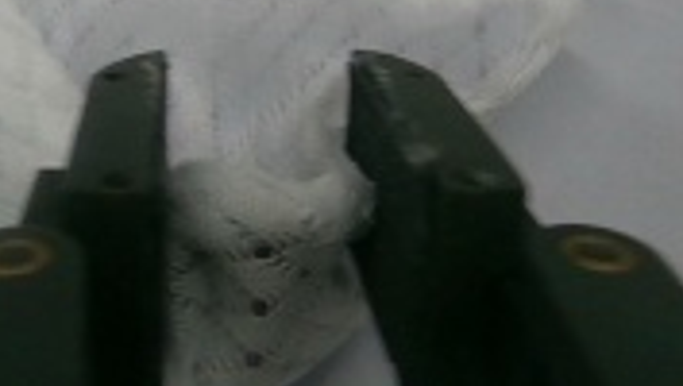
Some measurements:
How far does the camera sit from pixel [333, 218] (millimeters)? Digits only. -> 87
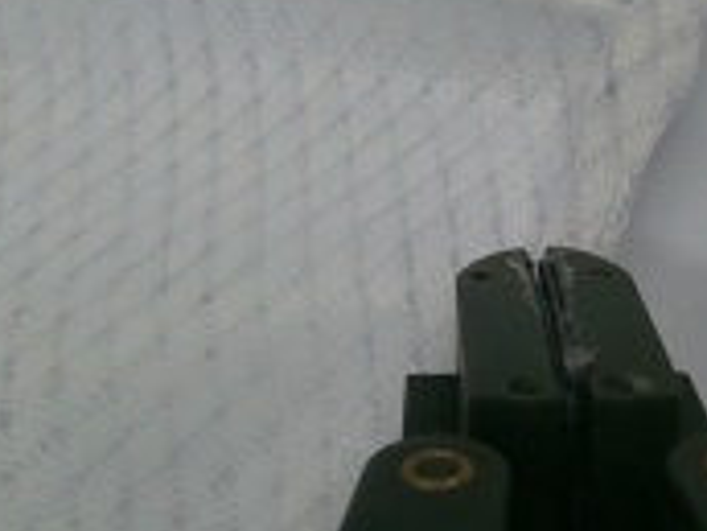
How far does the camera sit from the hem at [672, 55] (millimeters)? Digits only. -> 124
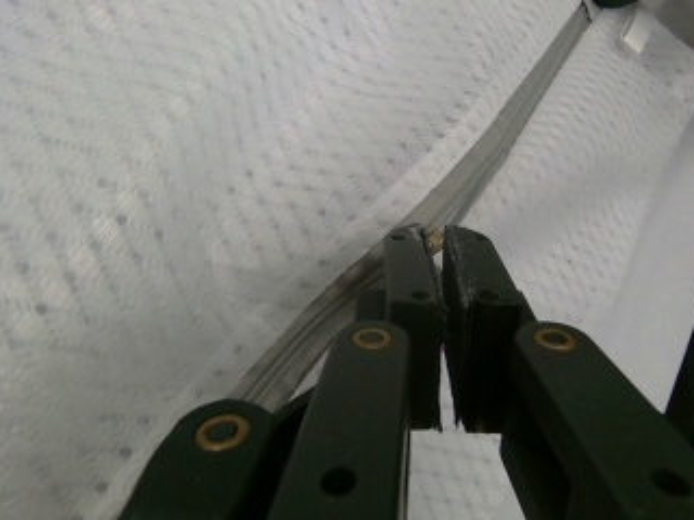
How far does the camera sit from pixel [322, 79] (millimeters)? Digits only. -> 131
